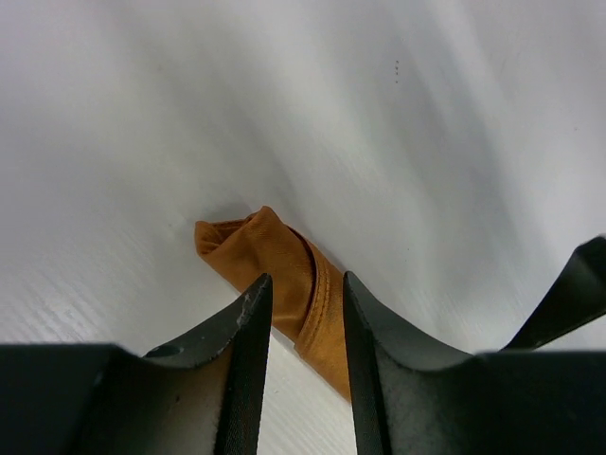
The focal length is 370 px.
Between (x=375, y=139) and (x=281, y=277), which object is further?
(x=375, y=139)

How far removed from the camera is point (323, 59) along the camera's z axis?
0.649 feet

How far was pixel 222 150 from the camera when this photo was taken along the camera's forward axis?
0.18 meters

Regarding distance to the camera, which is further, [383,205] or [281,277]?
[383,205]

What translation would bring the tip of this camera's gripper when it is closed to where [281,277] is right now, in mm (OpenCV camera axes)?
(-10, 3, 18)

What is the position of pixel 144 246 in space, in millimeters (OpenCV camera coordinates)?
(-73, 8, 165)

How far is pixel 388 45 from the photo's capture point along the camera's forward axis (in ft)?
0.71

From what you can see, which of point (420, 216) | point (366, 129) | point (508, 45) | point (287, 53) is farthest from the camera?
point (508, 45)

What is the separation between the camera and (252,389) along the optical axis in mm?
96

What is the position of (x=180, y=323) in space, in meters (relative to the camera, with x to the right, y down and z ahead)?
(-0.060, 0.044, 0.174)

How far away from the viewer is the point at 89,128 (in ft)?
0.50

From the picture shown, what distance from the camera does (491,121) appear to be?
0.26 meters

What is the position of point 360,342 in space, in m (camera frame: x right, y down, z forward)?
(0.013, 0.027, 0.090)

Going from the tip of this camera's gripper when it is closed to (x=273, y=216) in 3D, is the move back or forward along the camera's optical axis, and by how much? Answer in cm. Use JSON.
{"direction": "forward", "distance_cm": 2.0}

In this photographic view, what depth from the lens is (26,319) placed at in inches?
5.81

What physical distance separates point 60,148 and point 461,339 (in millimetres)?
258

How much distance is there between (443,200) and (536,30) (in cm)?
15.5

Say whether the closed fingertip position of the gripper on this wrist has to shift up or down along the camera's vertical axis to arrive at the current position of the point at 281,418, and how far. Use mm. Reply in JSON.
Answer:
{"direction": "down", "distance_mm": 84}

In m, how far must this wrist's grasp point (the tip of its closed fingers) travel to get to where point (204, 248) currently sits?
0.05

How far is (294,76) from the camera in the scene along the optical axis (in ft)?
0.63

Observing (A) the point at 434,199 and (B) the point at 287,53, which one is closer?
(B) the point at 287,53

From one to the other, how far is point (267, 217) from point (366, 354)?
0.319 feet

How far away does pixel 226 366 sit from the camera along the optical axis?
6.8cm

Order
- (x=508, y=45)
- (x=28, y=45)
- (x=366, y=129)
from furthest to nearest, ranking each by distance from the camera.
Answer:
(x=508, y=45)
(x=366, y=129)
(x=28, y=45)

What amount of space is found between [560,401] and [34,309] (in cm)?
17.8

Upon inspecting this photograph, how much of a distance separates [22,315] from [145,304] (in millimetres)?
46

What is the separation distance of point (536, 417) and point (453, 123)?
23.9cm
